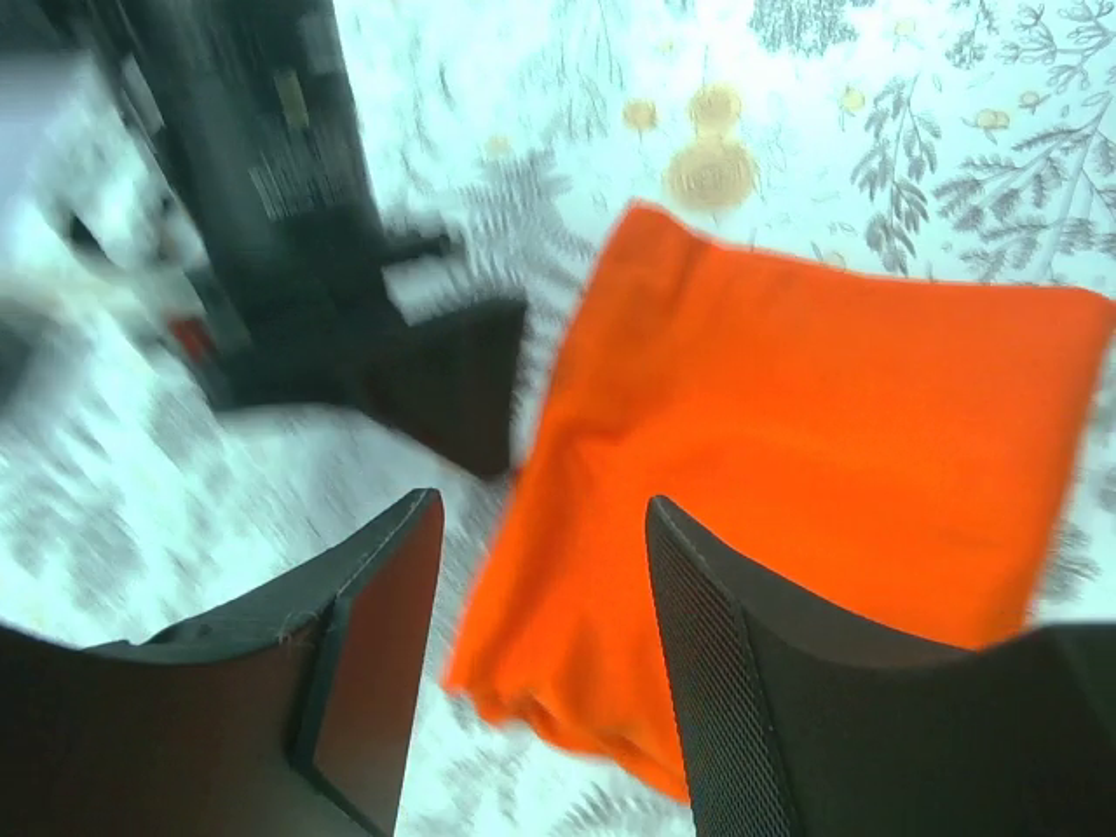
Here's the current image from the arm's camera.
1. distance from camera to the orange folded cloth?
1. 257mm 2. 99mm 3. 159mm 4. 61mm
1.
